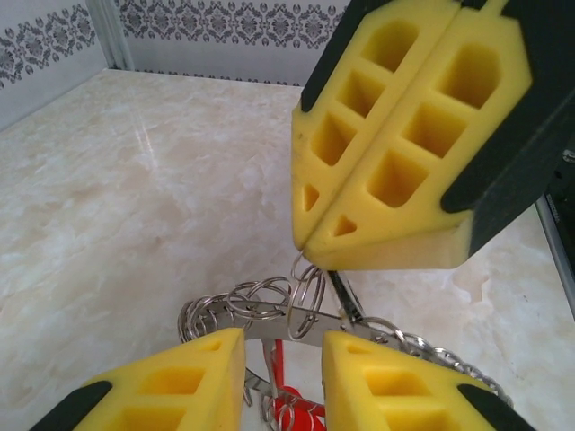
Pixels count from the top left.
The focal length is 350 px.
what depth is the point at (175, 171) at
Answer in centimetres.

42.9

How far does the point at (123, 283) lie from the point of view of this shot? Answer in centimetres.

30.8

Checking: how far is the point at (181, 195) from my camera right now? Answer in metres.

0.394

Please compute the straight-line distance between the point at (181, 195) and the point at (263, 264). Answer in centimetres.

13.9

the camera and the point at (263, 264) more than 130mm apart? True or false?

True

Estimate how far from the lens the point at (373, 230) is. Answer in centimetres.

7.5

